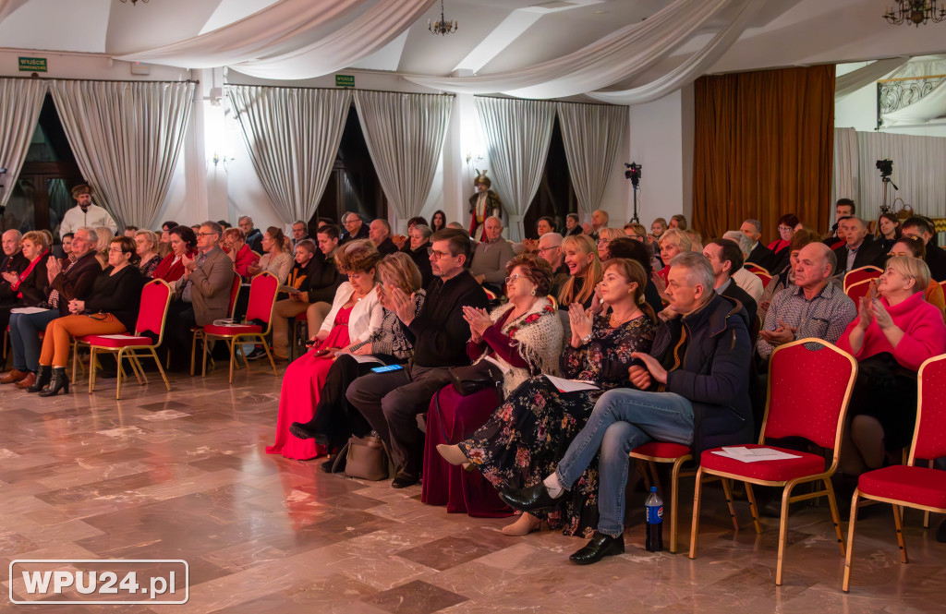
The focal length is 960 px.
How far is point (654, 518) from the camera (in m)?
3.633
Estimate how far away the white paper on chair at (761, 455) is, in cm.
345.7
